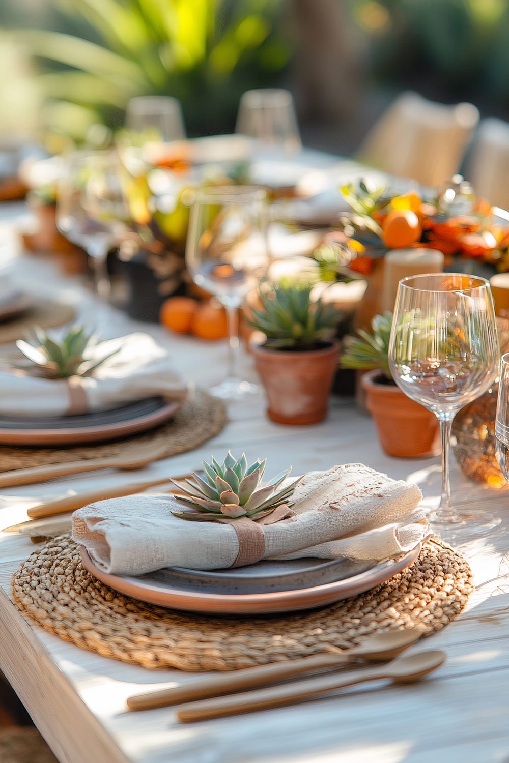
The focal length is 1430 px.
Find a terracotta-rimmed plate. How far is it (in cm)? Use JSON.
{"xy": [246, 603], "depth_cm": 109.4}
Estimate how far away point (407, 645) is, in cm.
107.9
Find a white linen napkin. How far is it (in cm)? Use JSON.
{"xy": [310, 531], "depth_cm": 116.2}
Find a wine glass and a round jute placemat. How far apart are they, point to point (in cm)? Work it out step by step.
Wine glass: at (446, 358), depth ≈ 122.7 cm
Round jute placemat: at (230, 638), depth ≈ 109.4 cm
Difference across the image ≈ 28.3 cm
Depth difference = 122.7 − 109.4 = 13.3 cm
Distance = √(difference across the image² + depth difference²) = √(28.3² + 13.3²) = 31.3 cm
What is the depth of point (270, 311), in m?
1.614
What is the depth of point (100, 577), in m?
1.137
